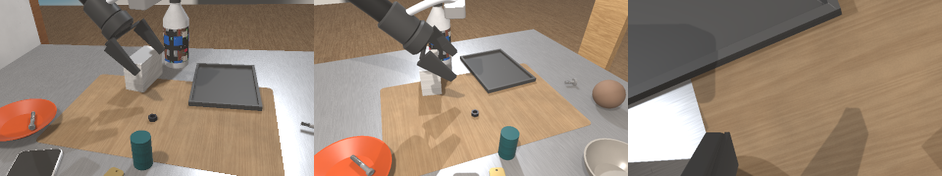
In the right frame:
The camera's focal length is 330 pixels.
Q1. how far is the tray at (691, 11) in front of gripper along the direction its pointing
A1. 0.132 metres

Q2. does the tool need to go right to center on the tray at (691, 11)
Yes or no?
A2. No

